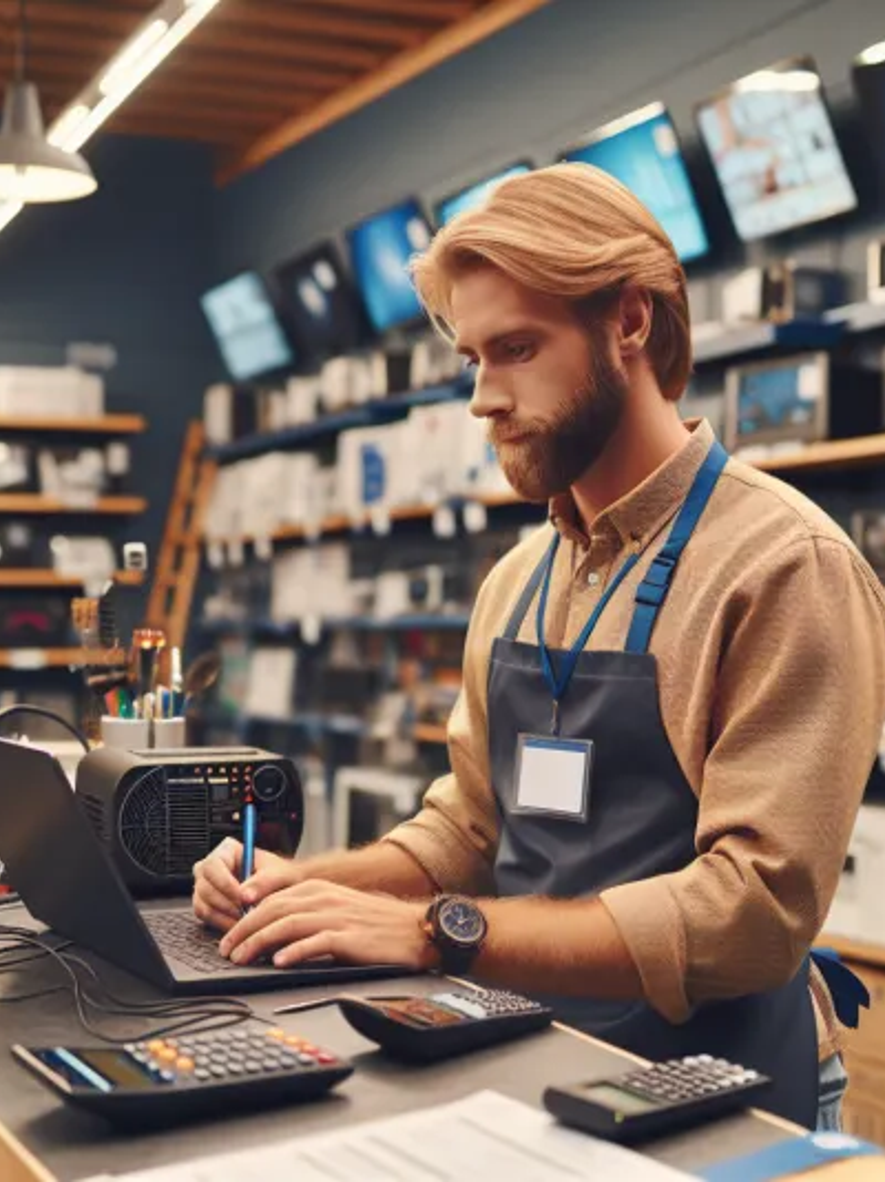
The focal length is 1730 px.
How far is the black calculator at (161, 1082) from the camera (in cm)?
120.9
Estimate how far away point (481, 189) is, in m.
6.844
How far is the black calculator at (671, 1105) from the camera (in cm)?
118.3
